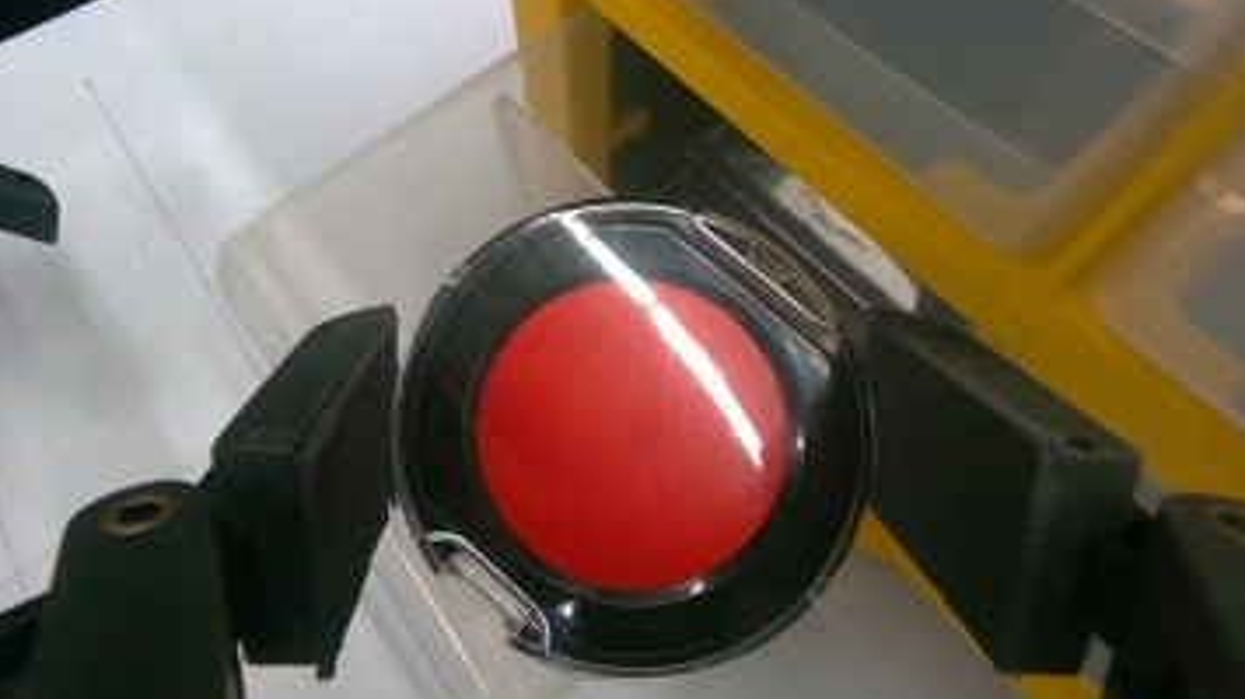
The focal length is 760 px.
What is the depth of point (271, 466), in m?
0.064
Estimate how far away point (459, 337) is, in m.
0.085
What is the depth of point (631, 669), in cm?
7.7
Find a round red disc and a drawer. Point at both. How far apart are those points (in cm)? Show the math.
Round red disc: pixel (631, 435), depth ≈ 8.2 cm
Drawer: pixel (340, 239), depth ≈ 18.9 cm
Offset across the image ≈ 7.0 cm
Depth offset = 18.9 - 8.2 = 10.7 cm
Distance = √(offset across the image² + depth offset²) = √(7.0² + 10.7²) = 12.8 cm
